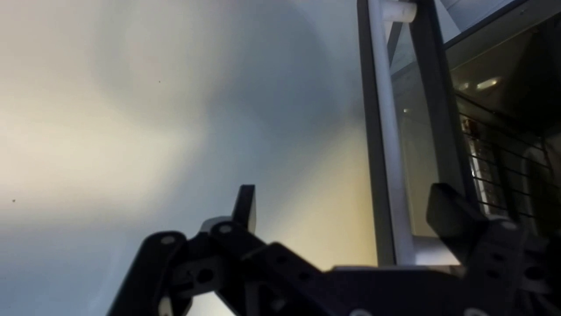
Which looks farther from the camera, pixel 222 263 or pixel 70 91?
pixel 70 91

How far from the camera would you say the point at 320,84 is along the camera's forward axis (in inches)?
14.37

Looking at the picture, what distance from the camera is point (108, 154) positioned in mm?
233

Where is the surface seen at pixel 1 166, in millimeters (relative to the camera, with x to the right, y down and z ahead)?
(-175, 5, 201)

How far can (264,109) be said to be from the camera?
0.316m

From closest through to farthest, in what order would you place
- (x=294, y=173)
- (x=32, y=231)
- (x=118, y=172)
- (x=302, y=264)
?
(x=302, y=264), (x=32, y=231), (x=118, y=172), (x=294, y=173)

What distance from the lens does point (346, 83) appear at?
0.387 meters

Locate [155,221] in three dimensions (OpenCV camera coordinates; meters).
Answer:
(-0.092, 0.045, 0.233)

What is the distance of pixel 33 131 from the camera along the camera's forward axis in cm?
21.6

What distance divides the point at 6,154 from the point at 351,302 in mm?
234

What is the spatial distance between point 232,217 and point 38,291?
0.148m

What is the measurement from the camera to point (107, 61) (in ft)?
0.843

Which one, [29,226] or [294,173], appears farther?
[294,173]

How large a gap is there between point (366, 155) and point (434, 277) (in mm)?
273

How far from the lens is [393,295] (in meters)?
0.086

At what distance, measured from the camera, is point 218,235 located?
111mm

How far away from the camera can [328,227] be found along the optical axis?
30.4cm

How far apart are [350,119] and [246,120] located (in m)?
0.130

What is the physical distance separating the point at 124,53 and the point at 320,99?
0.643 feet

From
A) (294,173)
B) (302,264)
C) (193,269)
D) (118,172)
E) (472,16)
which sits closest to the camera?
(302,264)

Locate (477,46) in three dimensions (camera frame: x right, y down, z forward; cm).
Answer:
(17.7, -10.2, 29.1)

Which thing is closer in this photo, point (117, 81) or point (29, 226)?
point (29, 226)

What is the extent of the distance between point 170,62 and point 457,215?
0.252 meters
